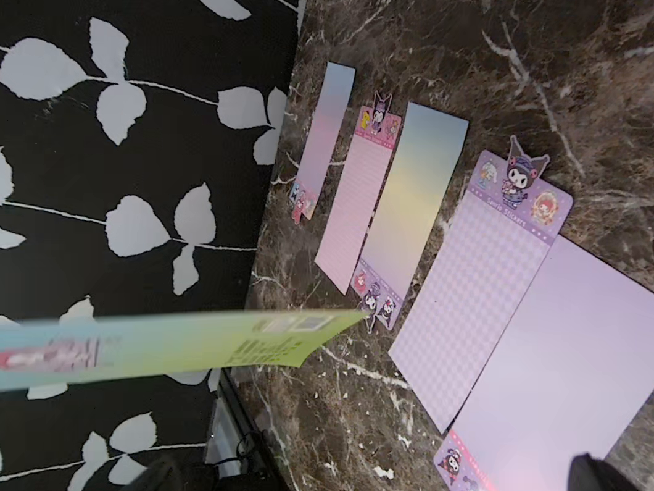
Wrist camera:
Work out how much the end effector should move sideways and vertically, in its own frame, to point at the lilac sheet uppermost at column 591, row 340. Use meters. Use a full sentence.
The alignment correction needed for the lilac sheet uppermost at column 591, row 340 in gripper coordinates is 0.136 meters right and 0.083 meters down.
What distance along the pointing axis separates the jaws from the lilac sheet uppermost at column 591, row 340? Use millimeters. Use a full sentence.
In the pointing direction, the distance still to close between the jaws and the lilac sheet uppermost at column 591, row 340 is 146 millimeters.
